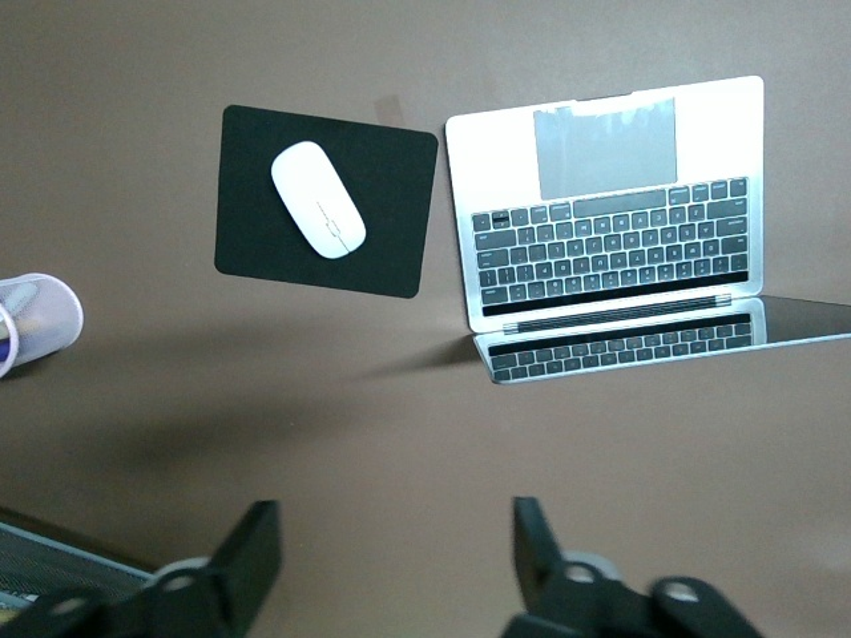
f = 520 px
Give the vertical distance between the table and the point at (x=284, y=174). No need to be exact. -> It's 2 cm up.
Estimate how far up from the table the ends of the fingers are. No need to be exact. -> I'd estimate 37 cm.
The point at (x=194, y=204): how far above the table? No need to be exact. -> It's 0 cm up.
